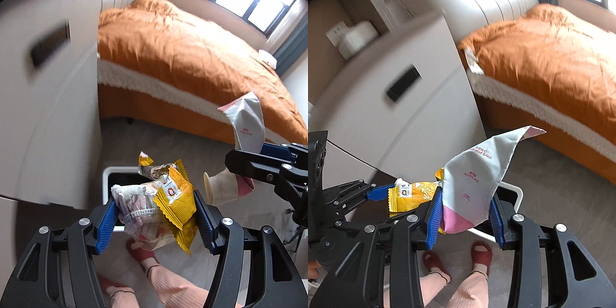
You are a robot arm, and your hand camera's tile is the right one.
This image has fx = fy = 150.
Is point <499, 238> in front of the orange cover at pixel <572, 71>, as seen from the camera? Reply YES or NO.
YES
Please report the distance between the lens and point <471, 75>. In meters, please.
0.496
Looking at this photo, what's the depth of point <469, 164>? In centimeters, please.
11.1
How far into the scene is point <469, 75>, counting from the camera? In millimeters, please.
496
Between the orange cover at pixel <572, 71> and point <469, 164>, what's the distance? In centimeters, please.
55.4
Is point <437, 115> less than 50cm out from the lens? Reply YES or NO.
YES
